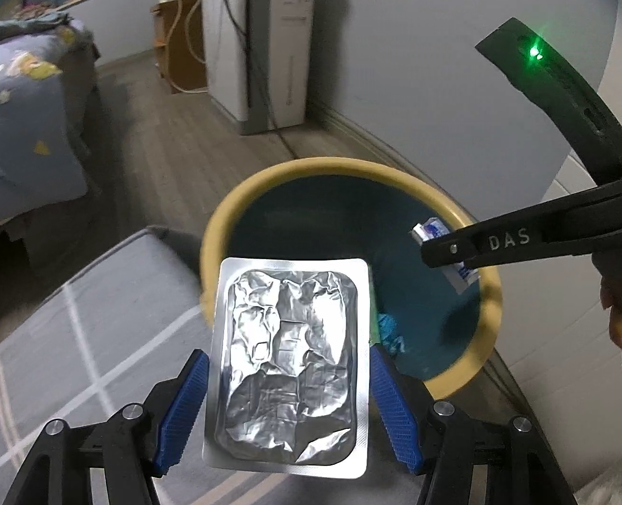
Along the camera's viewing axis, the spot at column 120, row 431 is 5.4 centimeters out.
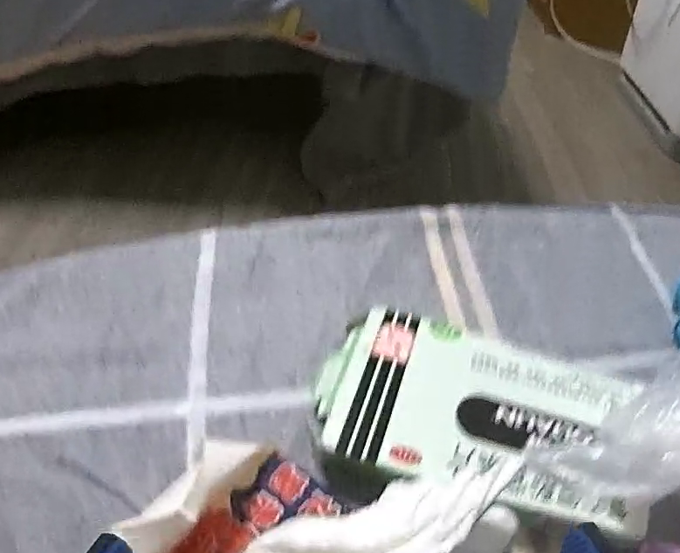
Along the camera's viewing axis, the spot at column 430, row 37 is 54.0 centimeters out.
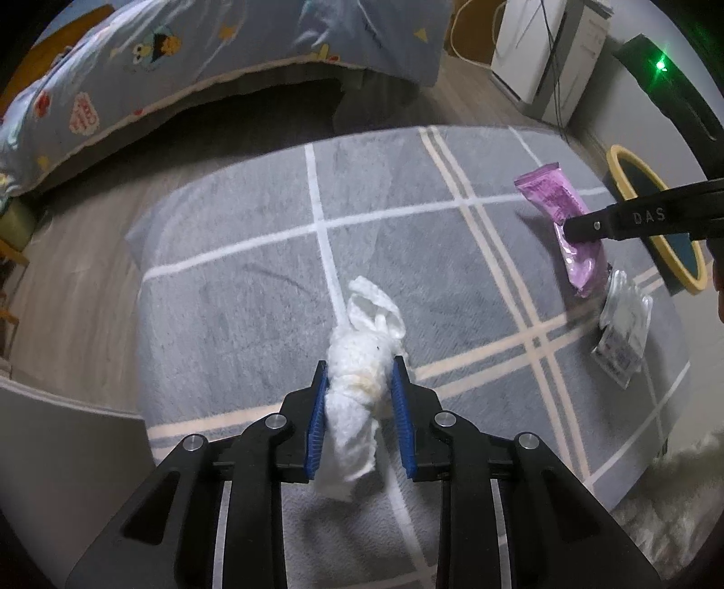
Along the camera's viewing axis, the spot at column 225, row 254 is 18.5 centimeters out.
